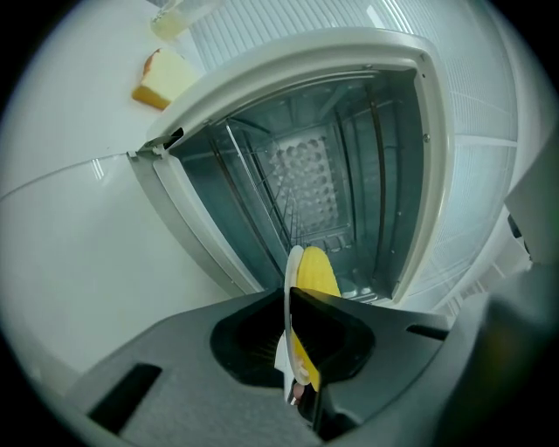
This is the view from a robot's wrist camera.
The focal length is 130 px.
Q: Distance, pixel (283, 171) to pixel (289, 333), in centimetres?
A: 31.5 centimetres
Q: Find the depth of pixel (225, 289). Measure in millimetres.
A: 156 millimetres
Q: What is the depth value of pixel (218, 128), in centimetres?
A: 9.6 centimetres
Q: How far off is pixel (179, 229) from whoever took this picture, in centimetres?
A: 11.3 centimetres
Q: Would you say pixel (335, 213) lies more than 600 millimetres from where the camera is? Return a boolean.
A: False
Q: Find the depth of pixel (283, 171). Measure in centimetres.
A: 31.5 centimetres
